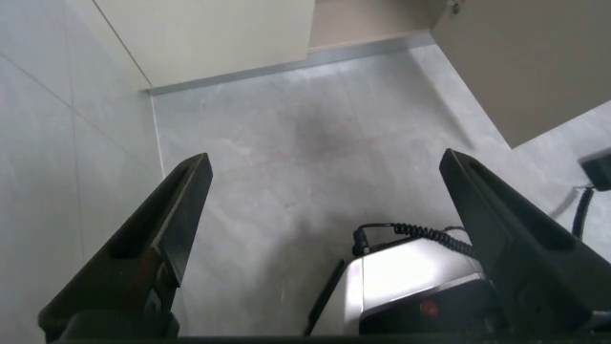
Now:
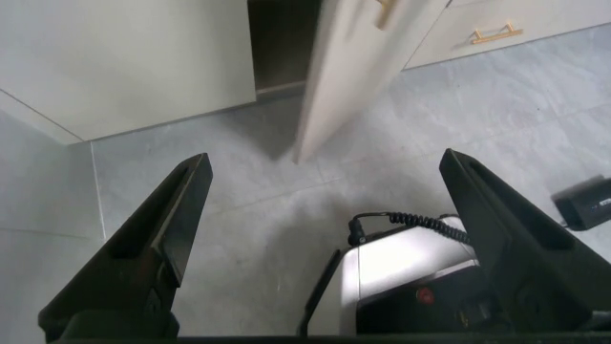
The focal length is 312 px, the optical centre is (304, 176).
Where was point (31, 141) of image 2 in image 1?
[115, 77]
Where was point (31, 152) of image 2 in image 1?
[116, 86]
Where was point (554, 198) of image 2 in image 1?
[580, 161]
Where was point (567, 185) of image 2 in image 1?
[594, 150]
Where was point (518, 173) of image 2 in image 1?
[546, 138]
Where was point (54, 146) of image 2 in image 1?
[129, 88]
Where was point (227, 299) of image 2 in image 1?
[277, 239]
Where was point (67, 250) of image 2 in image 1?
[141, 178]
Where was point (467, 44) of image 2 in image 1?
hidden
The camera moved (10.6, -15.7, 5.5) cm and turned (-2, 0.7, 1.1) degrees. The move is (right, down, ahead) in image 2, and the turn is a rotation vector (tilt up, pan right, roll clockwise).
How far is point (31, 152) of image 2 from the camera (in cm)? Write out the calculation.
Match in image 1: (116, 86)
Lens distortion: small
With the camera's turn undone = (116, 86) rotated by (2, -0.7, -1.1) degrees = (107, 77)
Disparity in x = 107 − 31 = 76 px
Pixels from centre = 107 − 304 = -197 px
Depth = (focal length × move right − pixels from centre × move ahead) ÷ disparity = (312 × 10.6 − (-197) × 5.5) ÷ 76 = (3307.2 − (-1083.5)) ÷ 76 = 4390.7 ÷ 76 = 57.8 cm
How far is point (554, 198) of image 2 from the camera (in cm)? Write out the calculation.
Match in image 1: (580, 161)
Lens distortion: small
With the camera's turn undone = (580, 161) rotated by (2, -0.7, -1.1) degrees = (574, 145)
Disparity in y = 145 − 198 = -53 px
Pixels from centre = 145 − 176 = -31 px
Depth = (focal length × move down − pixels from centre × move ahead) ÷ disparity = (312 × (-15.7) − (-31) × 5.5) ÷ (-53) = (-4898.4 − (-170.5)) ÷ (-53) = -4727.9 ÷ (-53) = 89.2 cm
